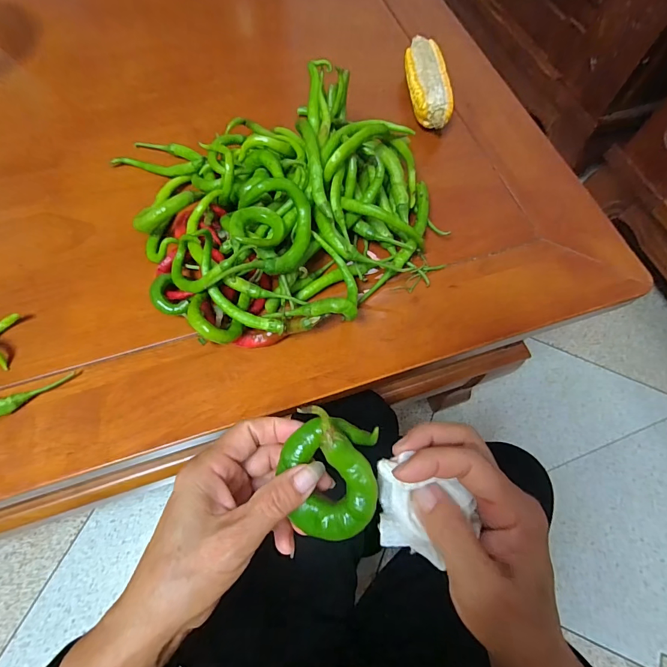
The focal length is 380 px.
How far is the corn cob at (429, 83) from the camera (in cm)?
44.3
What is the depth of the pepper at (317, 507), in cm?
21.0
